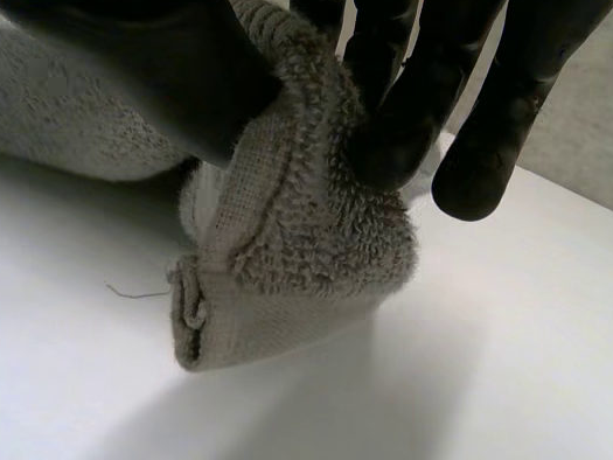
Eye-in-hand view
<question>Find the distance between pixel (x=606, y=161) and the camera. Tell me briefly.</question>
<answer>56cm, roughly.</answer>
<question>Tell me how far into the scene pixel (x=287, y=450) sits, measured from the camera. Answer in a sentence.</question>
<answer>That's 16cm.</answer>
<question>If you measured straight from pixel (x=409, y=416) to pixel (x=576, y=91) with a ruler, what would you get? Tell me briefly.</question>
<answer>54cm or so.</answer>
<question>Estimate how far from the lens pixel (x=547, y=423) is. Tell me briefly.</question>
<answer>20cm.</answer>
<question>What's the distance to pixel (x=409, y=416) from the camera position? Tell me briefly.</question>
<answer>Depth: 18cm.</answer>
